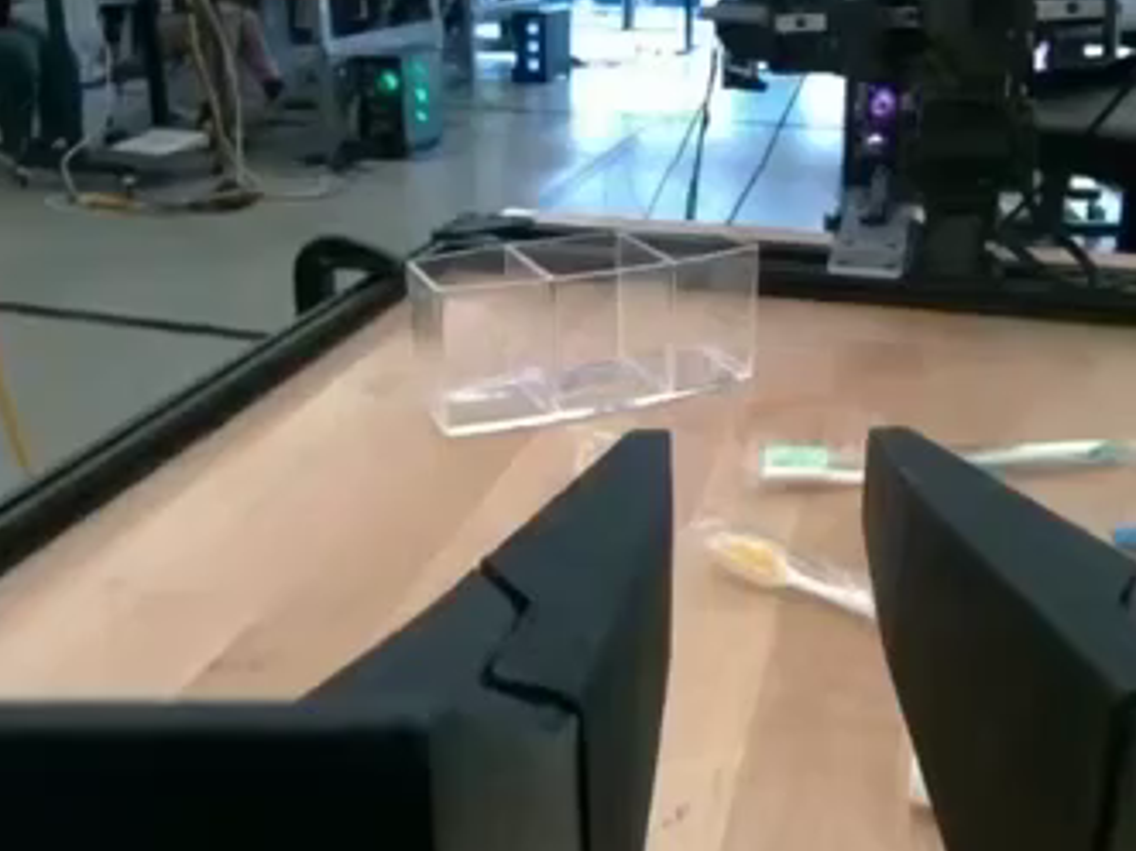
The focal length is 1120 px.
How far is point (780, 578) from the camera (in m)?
0.433
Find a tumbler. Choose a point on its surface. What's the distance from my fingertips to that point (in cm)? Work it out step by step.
Where the fingertips would meet: pixel (760, 466), depth ≈ 11.0 cm
Tumbler: pixel (585, 324), depth ≈ 59.6 cm
Ahead = object depth - fingertip depth = 59.6 - 11.0 = 48.6 cm
Right of the fingertips ≈ -4.9 cm
Down from the fingertips ≈ 0.9 cm
Total distance = √(ahead² + right² + down²) = √(48.6² + (-4.9)² + 0.9²) = 48.9 cm
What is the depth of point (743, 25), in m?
0.621
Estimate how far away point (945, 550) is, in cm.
8.2
